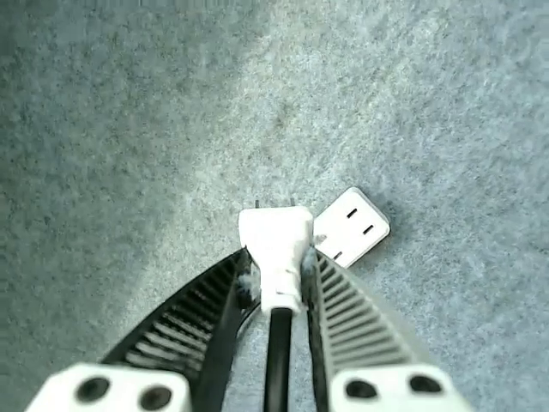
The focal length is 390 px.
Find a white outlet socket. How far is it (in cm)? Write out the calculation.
Location: (353, 225)
Opposite edges: (328, 207), (368, 251)
Size in pixels = sqrt((368 - 328)^2 + (251 - 207)^2) = 59 px
Real size: about 3.1 cm
Depth = focal length * real size / size in pixels = 390 * 3.1 / 59 = 20.5 cm
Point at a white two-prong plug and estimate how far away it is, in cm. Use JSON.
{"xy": [276, 244], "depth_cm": 12.4}
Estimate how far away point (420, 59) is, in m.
0.187
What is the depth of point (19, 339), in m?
0.305
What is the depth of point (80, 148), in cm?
23.8
